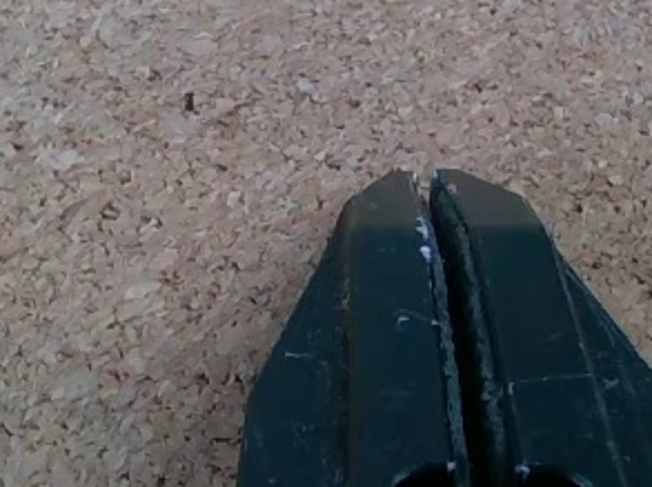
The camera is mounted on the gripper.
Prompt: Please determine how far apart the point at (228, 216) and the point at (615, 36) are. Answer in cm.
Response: Approximately 6.1 cm

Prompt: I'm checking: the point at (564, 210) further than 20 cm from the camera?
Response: No

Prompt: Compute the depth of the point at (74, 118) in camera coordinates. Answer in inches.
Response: Approximately 4.6 in

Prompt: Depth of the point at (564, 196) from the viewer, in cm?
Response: Approximately 11.0 cm

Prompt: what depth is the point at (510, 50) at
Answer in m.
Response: Approximately 0.123 m

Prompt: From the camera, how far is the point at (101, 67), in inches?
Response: Approximately 4.8 in

